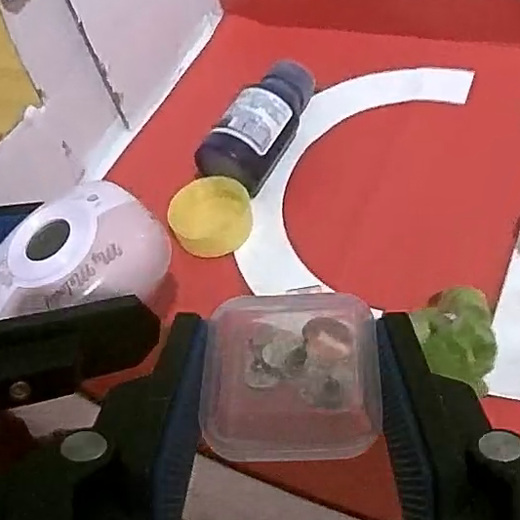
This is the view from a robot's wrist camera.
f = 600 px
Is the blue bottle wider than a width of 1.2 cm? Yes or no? Yes
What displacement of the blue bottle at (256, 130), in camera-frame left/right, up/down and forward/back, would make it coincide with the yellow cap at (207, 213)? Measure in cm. Left 1.8 cm, down 3.0 cm, back 0.4 cm
